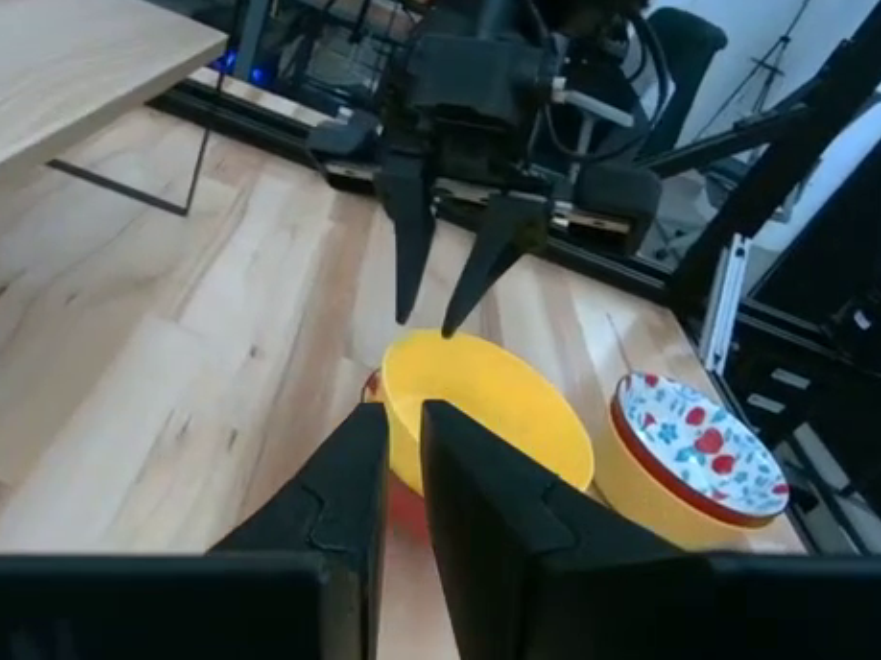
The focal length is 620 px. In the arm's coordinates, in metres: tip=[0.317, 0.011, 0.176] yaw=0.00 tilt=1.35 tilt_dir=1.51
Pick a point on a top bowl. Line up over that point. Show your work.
Top bowl: at (699, 451)
Going straight down, the gripper lands: below the picture
Gap right in the picture ≈ 0.298 m
Gap up in the picture ≈ 0.242 m
Picture right, in the arm's axes = (cos(yaw), sin(yaw)) = (cos(0.00), sin(0.00)) = (1.000, 0.000)
Picture up, in the arm's axes = (-sin(yaw), cos(yaw)) = (0.000, 1.000)
Move = gap right × picture right + gap up × picture up = 0.298 × (1.000, 0.000) + 0.242 × (0.000, 1.000) = (0.298, 0.242) m
Goal = tip + move = (0.317, 0.011) + (0.298, 0.242) = (0.615, 0.253) m
Length of the move = √(0.298² + 0.242²) = 0.384 m
Lined up already (within 0.02 m)? 0.384 ≥ 0.02, so no
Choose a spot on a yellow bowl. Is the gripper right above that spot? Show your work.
Yellow bowl: at (459, 369)
Going straight down, the gripper lands: below the picture
Gap right in the picture ≈ 0.085 m
Gap up in the picture ≈ 0.195 m
Picture right, in the arm's axes = (cos(yaw), sin(yaw)) = (cos(0.00), sin(0.00)) = (1.000, 0.000)
Picture up, in the arm's axes = (-sin(yaw), cos(yaw)) = (0.000, 1.000)
Move = gap right × picture right + gap up × picture up = 0.085 × (1.000, 0.000) + 0.195 × (0.000, 1.000) = (0.085, 0.195) m
Goal = tip + move = (0.317, 0.011) + (0.085, 0.195) = (0.402, 0.206) m
Length of the move = √(0.085² + 0.195²) = 0.213 m
Lined up (within 0.02 m)? 0.213 ≥ 0.02, so no
